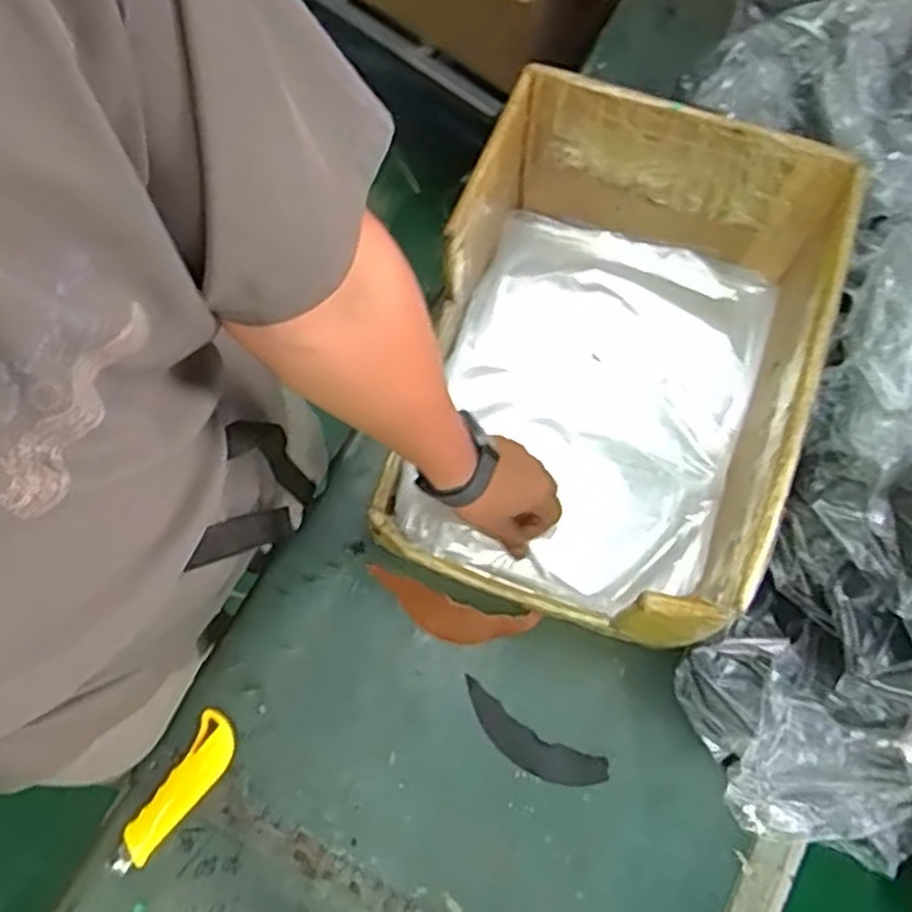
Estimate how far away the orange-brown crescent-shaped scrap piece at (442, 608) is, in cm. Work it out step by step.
Endpoints: (368, 571), (539, 622)
True size: about 16.7 cm
Size in the image = sqrt((539 - 368)^2 + (622 - 571)^2) = 178 px
Focal length: about 800 px
Distance from the camera = focal length * true size / size in the image = 800 * 16.7 / 178 = 75.1 cm
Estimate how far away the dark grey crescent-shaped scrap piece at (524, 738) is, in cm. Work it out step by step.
Endpoints: (468, 693), (608, 780)
True size: about 14.8 cm
Size in the image = sqrt((608 - 468)^2 + (780 - 693)^2) = 165 px
Distance from the camera = focal length * true size / size in the image = 800 * 14.8 / 165 = 71.8 cm
